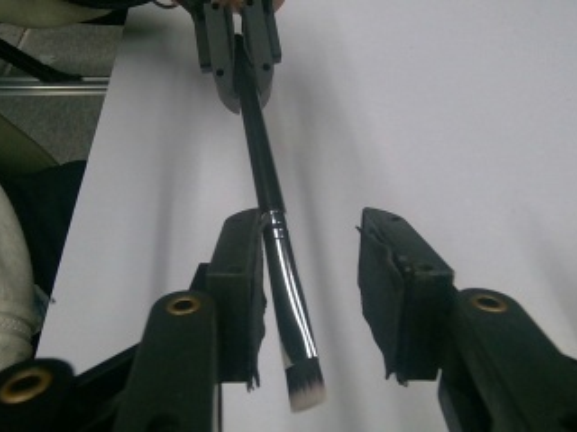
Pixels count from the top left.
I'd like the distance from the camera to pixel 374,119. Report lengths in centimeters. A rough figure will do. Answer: 29 centimeters
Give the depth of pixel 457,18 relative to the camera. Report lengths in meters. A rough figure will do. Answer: 0.37 meters
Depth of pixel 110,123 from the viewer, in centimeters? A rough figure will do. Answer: 27 centimeters
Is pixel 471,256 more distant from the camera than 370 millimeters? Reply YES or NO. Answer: NO
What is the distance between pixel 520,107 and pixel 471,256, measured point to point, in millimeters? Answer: 152 millimeters
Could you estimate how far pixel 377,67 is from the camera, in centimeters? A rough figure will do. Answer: 32 centimeters
